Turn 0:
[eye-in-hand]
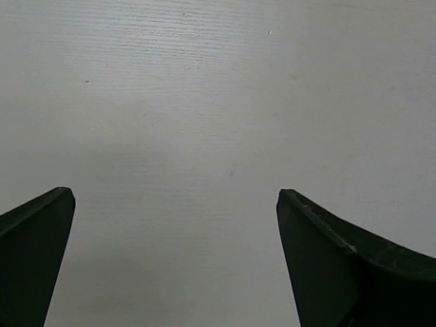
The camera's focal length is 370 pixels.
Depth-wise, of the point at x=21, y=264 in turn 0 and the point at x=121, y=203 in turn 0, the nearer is the point at x=21, y=264 in turn 0.
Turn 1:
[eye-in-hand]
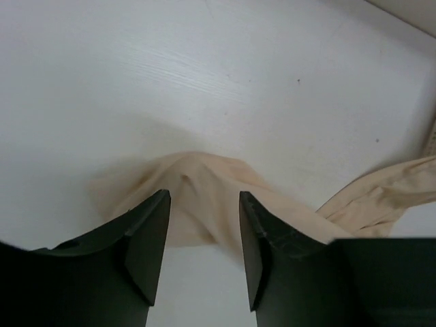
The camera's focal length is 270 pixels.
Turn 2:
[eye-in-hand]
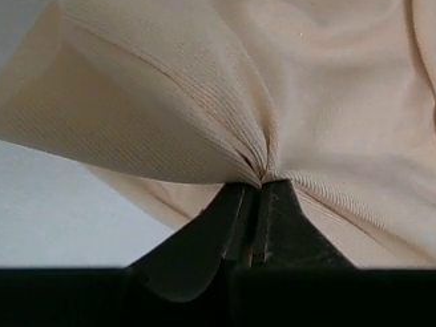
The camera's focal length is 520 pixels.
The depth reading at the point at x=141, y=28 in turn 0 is 0.36 m.
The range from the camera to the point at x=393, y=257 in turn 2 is 0.31 m.
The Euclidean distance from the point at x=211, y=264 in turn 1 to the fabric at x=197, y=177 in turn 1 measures 0.17 m.
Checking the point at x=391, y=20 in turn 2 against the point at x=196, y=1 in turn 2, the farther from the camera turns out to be the point at x=391, y=20 in turn 2.
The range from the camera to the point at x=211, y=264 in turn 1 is 0.48 m.
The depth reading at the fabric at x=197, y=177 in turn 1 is 0.43 m.
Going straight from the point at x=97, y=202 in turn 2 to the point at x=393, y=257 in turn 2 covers 0.18 m.
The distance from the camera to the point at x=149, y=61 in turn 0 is 0.36 m.
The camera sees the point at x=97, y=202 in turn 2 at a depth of 0.25 m.
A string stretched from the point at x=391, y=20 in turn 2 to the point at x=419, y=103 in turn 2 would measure 0.05 m.
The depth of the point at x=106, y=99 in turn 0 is 0.36 m.
